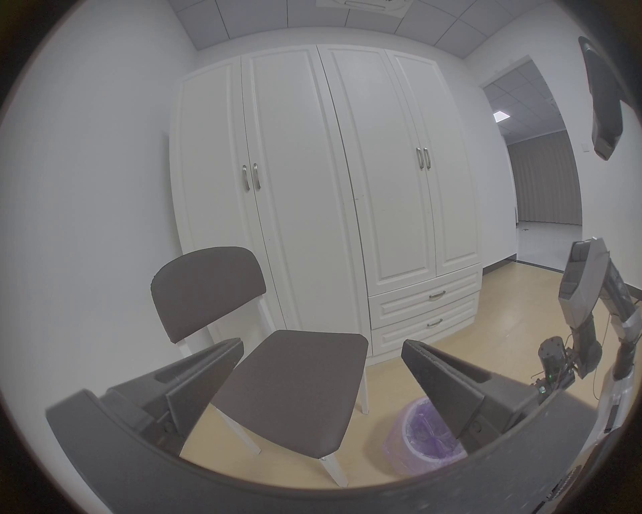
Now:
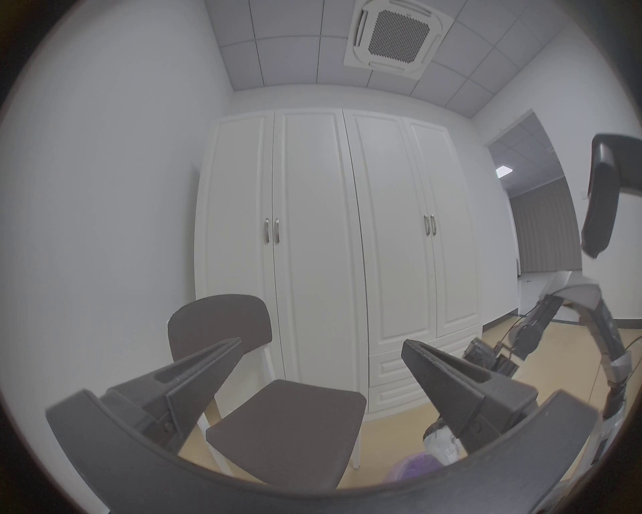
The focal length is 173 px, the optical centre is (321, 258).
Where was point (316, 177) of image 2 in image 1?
[293, 115]
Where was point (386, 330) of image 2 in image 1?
[383, 270]
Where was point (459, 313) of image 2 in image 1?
[458, 252]
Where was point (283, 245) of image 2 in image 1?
[264, 191]
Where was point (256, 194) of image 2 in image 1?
[230, 143]
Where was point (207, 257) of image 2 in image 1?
[189, 219]
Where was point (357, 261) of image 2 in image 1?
[347, 199]
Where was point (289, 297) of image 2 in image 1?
[279, 245]
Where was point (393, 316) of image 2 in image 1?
[390, 255]
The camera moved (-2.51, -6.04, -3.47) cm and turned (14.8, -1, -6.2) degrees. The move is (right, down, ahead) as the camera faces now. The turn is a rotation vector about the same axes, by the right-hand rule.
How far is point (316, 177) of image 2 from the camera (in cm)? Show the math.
Same point in image 1: (293, 115)
Lens distortion: too large to triangulate
Depth ≈ 78.5 cm
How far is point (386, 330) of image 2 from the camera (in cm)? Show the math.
Same point in image 1: (383, 270)
Lens distortion: small
With the camera's turn undone = (383, 270) rotated by (-14.8, 1, 6.2) degrees = (386, 324)
Disparity in y = 324 − 330 = -6 px, too small to triangulate
Depth ≈ 75.7 cm
